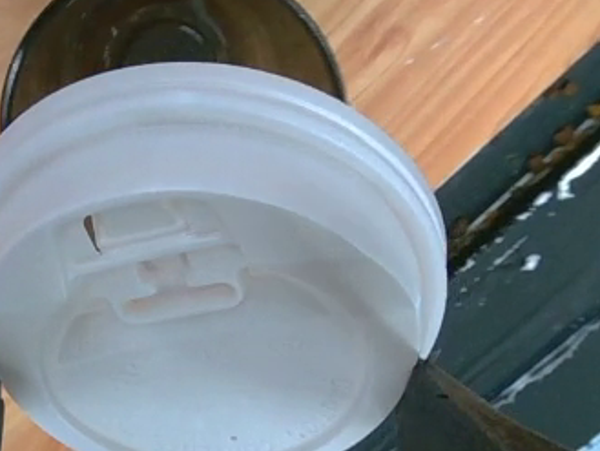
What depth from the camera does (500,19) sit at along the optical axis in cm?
30.3

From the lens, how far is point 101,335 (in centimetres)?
13.2

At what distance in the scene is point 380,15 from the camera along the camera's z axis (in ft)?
0.965

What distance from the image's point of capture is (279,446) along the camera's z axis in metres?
0.151

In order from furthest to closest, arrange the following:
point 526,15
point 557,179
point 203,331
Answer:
point 557,179 > point 526,15 > point 203,331

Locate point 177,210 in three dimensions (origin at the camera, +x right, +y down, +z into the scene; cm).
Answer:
(-1.8, -0.2, 11.5)

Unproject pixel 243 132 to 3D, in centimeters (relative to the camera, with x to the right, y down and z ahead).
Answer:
(-0.9, -1.3, 11.5)

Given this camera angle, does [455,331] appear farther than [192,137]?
Yes

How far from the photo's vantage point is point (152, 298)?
128 millimetres

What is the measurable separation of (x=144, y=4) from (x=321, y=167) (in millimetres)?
107

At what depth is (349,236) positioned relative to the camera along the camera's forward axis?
11.9 centimetres

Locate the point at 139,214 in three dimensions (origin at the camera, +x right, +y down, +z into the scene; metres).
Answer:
(-0.024, -0.002, 0.115)

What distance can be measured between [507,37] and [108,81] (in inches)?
8.65

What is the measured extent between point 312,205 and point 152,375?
48 mm

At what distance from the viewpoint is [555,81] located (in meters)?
0.335

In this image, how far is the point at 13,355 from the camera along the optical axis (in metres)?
0.130

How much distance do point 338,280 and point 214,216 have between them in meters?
0.023

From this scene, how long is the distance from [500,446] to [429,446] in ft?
0.084

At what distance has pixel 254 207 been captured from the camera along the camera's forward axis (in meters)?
0.113

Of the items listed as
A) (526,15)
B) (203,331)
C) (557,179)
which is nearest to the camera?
(203,331)

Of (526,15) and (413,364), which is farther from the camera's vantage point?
(526,15)

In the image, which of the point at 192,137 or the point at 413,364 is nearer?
the point at 192,137
